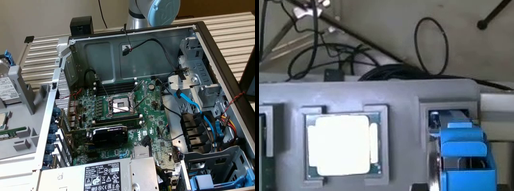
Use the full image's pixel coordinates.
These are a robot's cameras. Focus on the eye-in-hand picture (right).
The estimated distance from the CPU near column 344, row 145 to the disk near column 467, row 157 is 161 mm.
The estimated distance from the grey holder near column 404, row 147 to the point at column 328, row 179 is 62 mm.
The estimated distance from the point at column 472, row 12 to the point at column 385, row 52 is 306 mm.
The estimated distance from the point at column 345, row 142 to the point at column 356, row 182 is 34 mm.
The estimated distance from the point at column 419, row 64 to the point at column 417, row 175 is 862 mm.
Looking at the disk near column 467, row 157 and the CPU near column 344, row 145, the one further back is the CPU.
In camera coordinates, the point at column 472, row 12 has a depth of 1126 mm.
